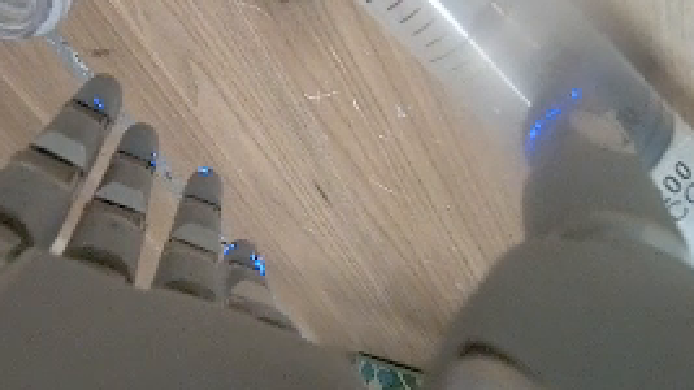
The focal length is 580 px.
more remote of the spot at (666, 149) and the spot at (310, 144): The spot at (310, 144).
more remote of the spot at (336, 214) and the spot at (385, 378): The spot at (385, 378).
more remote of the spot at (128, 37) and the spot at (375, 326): The spot at (375, 326).
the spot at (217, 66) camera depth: 13 inches.
